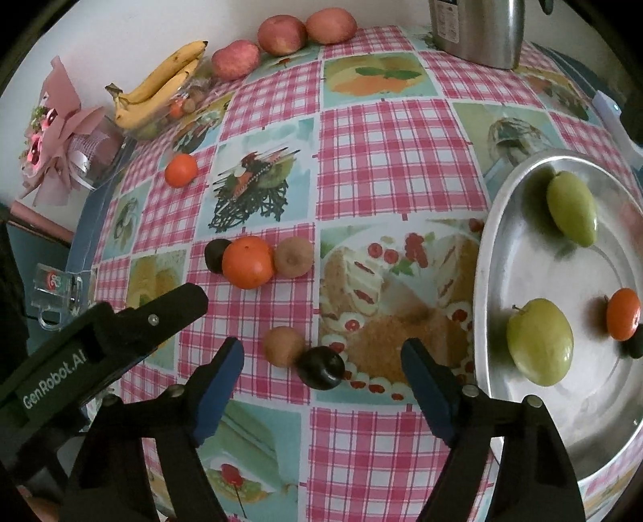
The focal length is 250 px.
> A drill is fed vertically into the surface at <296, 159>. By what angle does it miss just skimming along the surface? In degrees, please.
around 90°
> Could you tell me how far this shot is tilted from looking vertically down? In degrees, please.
around 24°
